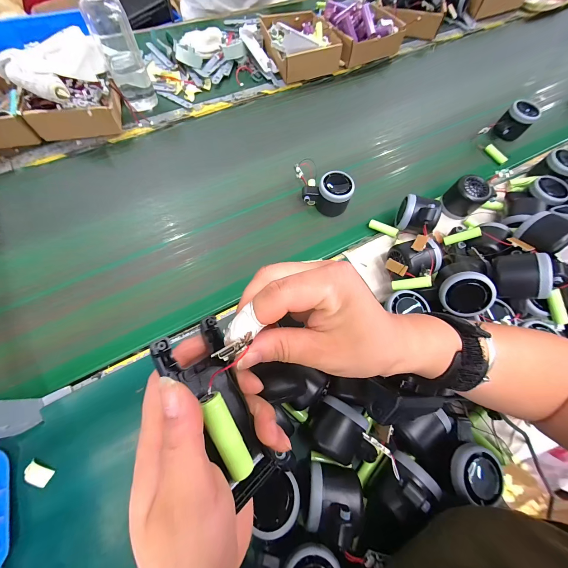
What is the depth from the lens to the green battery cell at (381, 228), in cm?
44.1
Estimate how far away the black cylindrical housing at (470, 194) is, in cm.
44.4
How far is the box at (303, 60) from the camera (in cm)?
57.9
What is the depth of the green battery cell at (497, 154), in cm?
52.4
